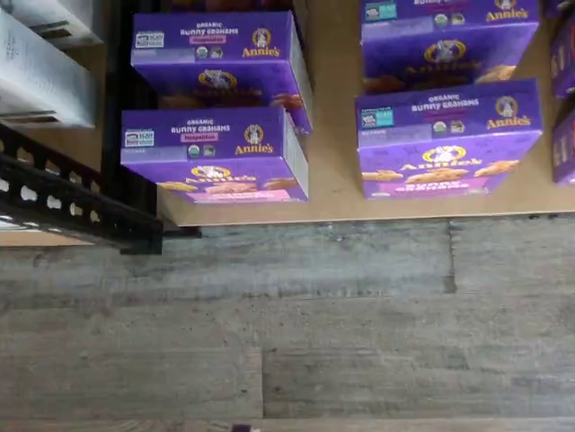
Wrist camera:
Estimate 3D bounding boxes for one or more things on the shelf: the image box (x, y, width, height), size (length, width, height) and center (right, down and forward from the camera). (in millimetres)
- purple cracker box: [356, 79, 186, 120]; [135, 51, 203]; [138, -56, 515] mm
- purple cracker box: [121, 106, 187, 97]; [138, 49, 202]; [-53, -47, 543] mm

